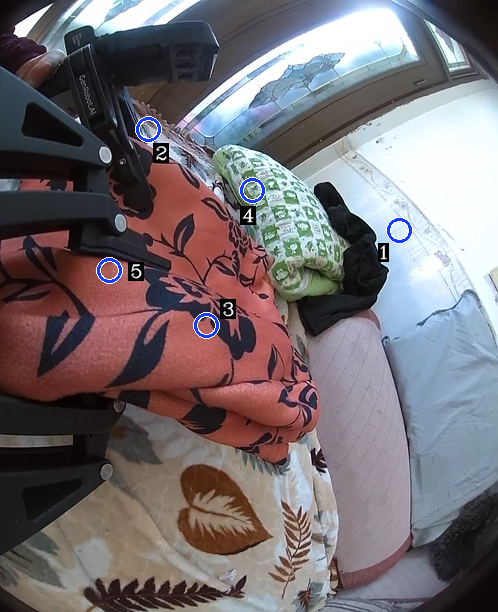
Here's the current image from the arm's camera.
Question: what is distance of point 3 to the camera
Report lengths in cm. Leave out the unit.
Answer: 8.9

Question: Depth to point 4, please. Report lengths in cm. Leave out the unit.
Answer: 52.4

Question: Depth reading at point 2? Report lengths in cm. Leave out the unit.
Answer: 45.4

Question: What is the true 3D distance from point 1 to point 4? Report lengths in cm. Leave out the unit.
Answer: 61.0

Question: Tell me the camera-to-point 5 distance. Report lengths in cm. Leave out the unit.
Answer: 7.5

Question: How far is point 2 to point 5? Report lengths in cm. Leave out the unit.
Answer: 61.5

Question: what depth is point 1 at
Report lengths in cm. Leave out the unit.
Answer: 68.2

